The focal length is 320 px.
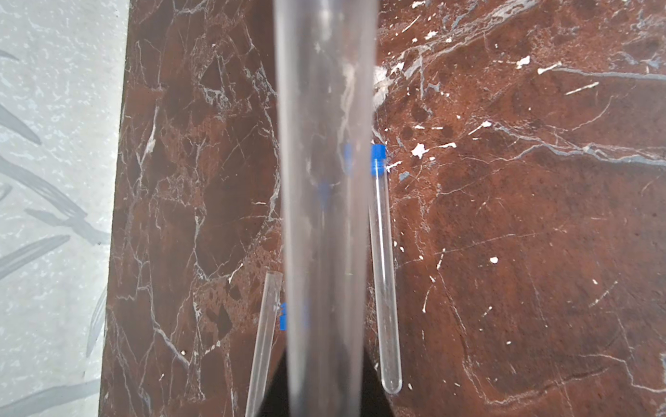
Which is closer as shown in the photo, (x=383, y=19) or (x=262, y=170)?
(x=383, y=19)

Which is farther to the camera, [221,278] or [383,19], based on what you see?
[221,278]

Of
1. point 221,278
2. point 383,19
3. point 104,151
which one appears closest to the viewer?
point 383,19

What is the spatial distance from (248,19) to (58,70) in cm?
36.0

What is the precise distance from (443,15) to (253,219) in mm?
236

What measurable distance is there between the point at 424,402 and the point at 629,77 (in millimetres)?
216

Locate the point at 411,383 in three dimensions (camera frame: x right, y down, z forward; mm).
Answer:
(52, 108, 231)

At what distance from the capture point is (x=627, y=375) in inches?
6.77

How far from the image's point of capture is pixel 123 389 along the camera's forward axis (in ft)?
1.45

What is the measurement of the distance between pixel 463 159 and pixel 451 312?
0.09m

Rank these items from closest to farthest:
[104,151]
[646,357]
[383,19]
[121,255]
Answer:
1. [646,357]
2. [383,19]
3. [121,255]
4. [104,151]

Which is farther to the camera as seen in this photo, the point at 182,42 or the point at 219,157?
the point at 182,42

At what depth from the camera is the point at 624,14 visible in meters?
0.17

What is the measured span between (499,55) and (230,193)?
0.27m

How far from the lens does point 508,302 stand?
0.20 meters

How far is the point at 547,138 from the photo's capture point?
19.2cm

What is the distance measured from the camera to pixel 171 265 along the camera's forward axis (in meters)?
0.40

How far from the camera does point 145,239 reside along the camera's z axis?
1.436ft

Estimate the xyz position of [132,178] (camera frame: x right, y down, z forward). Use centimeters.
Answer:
(-29.8, -4.3, 47.3)

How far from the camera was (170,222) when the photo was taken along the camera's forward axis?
0.41 m

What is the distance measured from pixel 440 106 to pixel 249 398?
287mm

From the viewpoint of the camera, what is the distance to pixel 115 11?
55.1 centimetres

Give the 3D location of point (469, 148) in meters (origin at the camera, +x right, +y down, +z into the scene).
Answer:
(0.091, -0.038, 0.216)
